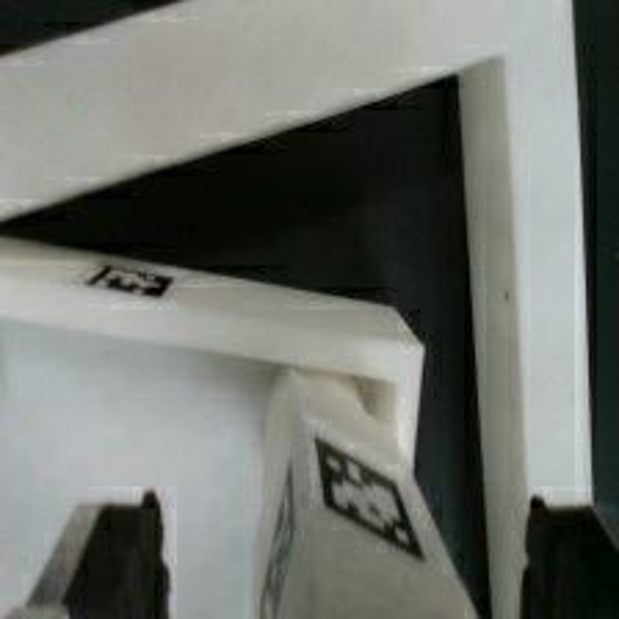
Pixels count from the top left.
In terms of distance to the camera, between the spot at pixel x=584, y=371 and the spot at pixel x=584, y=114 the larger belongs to the spot at pixel x=584, y=114.
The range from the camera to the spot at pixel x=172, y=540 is 14.8 centimeters.
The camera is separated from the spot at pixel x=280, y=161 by 14.0 centimeters.
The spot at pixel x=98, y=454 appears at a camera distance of 14.3 centimeters.
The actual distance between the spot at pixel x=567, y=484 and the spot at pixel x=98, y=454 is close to 14.6 centimeters.
